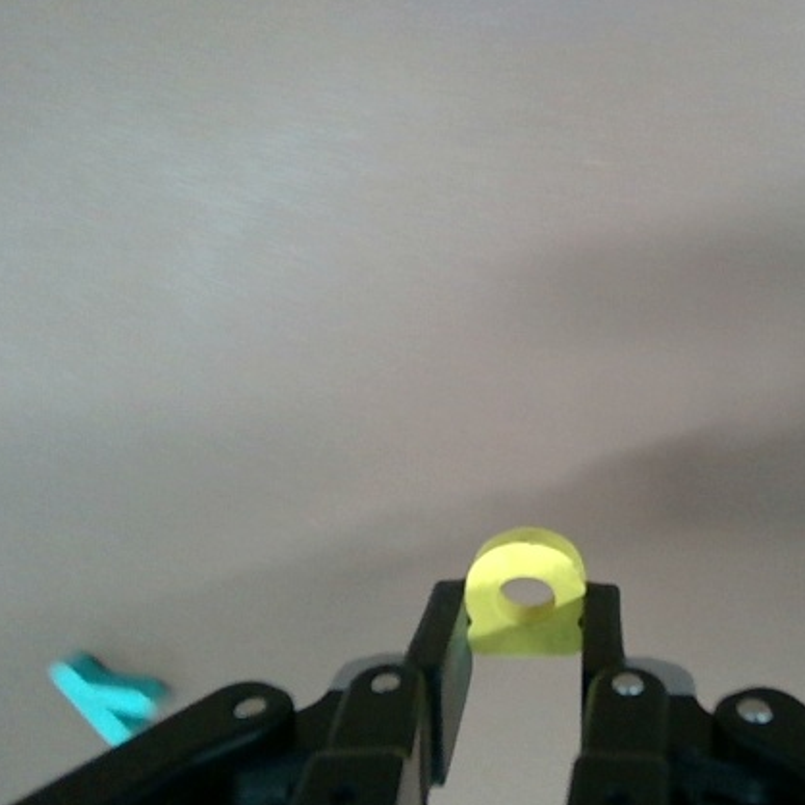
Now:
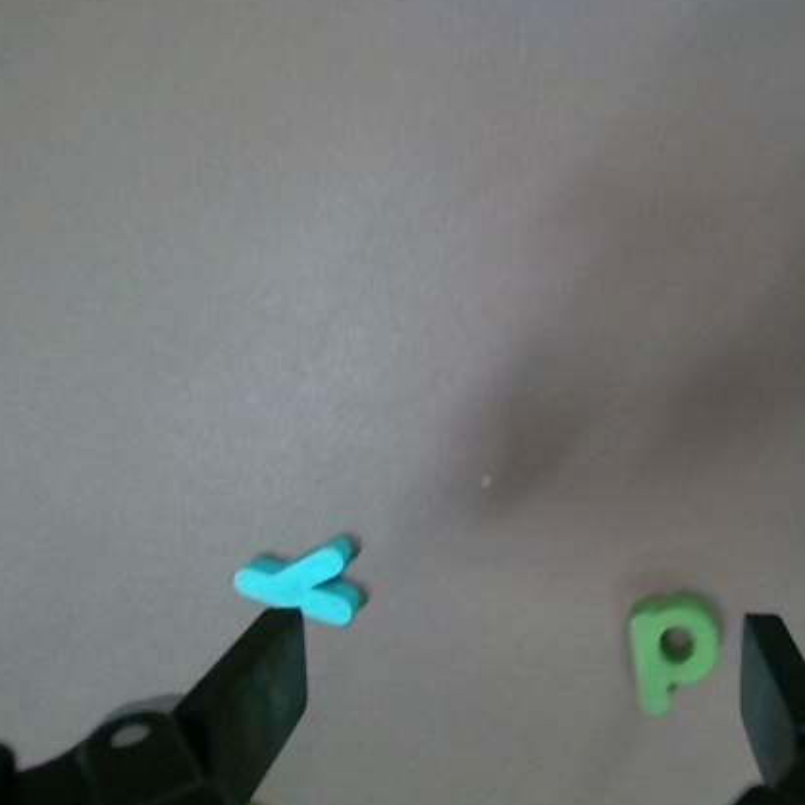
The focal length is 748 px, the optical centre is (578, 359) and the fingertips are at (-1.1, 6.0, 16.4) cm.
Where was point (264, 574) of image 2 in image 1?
[82, 681]
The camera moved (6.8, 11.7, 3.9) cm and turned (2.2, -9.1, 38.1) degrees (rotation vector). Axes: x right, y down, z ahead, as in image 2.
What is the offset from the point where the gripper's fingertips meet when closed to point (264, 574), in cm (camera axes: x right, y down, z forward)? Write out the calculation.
Match in image 1: (82, 681)
Lens distortion: small
With the camera's turn undone = (82, 681) rotated by (-2.2, 9.1, -38.1) degrees = (512, 886)
Shift in y = 886 - 574 = 312 px
Pixels from centre = 886 - 359 = 527 px
Depth = (focal length * move down - pixels from centre * move ahead) / shift = (748 * 11.7 - 527 * 3.9) / 312 = (8751.6 - 2055.3) / 312 = 6696.3 / 312 = 21.5 cm
Right of the camera = (x - centre x) * depth / focal length = (264 - 578) * 21.5 / 748 = -9.0 cm
Down from the camera = (y - centre y) * depth / focal length = (574 - 359) * 21.5 / 748 = 6.2 cm
Offset = (right, down, depth) - fingertips = (-9.0, 6.2, 21.5) - (-1.1, 6.0, 16.4) = (-7.9, 0.2, 5.1) cm
Would the fingertips close on that exact spot? no
